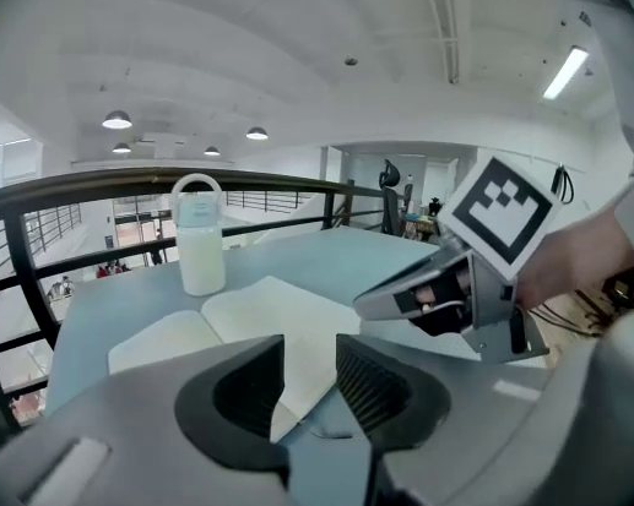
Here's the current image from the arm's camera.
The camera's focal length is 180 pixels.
- Tell me whether the spot at pixel <310, 114> is closer to the camera than the spot at pixel <427, 109>.
- No.
- Find the distance between the spot at pixel <408, 219> and the camera. Measure in m. No need to be exact.
- Around 2.1 metres.
- Distance of the spot at pixel <384, 177> relative to the spot at pixel <303, 119>, in m? No need to be exact.
- Around 4.3 metres.
